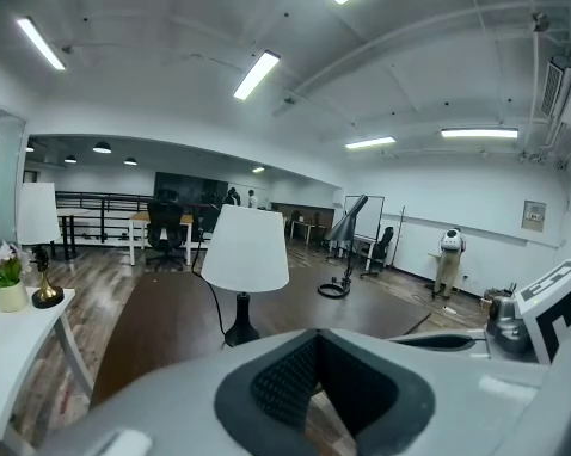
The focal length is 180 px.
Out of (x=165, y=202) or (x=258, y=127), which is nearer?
(x=165, y=202)

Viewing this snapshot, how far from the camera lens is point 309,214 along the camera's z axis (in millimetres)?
5732

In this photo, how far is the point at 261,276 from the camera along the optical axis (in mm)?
372

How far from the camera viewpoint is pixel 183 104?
120.61 inches

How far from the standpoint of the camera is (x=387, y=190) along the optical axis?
3991 mm

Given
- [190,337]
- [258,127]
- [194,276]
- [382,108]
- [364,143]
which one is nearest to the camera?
[190,337]

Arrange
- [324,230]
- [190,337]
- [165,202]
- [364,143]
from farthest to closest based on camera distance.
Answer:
[324,230] → [364,143] → [165,202] → [190,337]

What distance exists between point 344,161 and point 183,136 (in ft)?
13.841

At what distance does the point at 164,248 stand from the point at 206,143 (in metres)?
2.262

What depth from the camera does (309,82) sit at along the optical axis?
2.542 metres

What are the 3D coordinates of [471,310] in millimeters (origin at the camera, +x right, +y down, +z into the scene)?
(2958, 1326, 1804)

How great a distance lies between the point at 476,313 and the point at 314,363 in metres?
3.595

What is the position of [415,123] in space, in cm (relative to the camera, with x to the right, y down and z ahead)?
(225.6, -196.5, 252.0)

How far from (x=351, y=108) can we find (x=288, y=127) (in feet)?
5.443

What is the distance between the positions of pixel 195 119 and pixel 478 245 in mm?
6130

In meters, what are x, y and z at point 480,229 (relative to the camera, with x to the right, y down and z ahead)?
(3.703, -0.039, 2.269)

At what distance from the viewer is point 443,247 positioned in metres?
2.261

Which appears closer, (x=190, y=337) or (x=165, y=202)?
(x=190, y=337)

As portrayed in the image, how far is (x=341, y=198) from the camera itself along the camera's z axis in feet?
17.011

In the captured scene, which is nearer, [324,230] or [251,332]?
[251,332]

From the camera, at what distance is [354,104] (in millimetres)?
2902

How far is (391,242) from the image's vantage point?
3.858 m

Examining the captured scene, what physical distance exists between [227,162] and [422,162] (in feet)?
17.055
